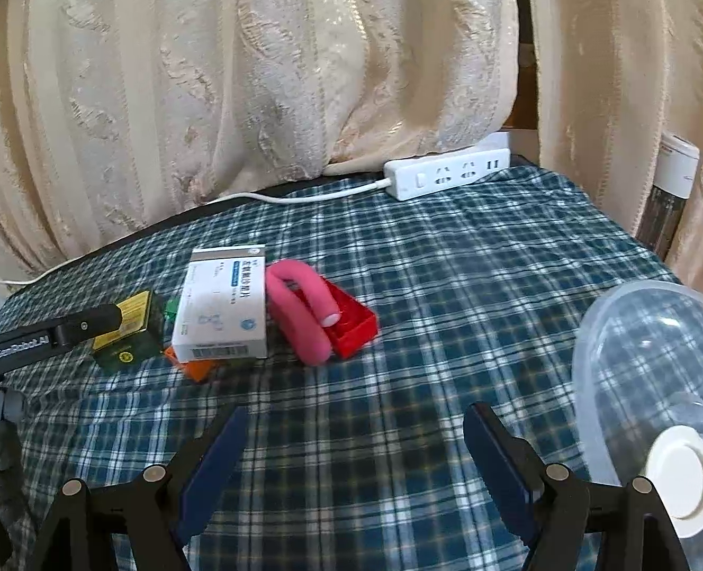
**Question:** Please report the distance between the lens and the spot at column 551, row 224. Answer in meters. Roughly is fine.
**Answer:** Somewhere near 0.31 m.

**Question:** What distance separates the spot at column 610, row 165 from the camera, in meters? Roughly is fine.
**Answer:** That's 0.37 m.

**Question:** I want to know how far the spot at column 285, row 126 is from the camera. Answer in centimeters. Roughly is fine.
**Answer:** The spot at column 285, row 126 sits about 36 cm away.

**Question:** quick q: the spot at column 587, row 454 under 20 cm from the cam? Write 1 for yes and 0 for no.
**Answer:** 1

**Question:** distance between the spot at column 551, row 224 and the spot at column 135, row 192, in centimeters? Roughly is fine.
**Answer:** The distance is about 60 cm.

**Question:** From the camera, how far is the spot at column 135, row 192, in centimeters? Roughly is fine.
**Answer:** I'd say 44 cm.

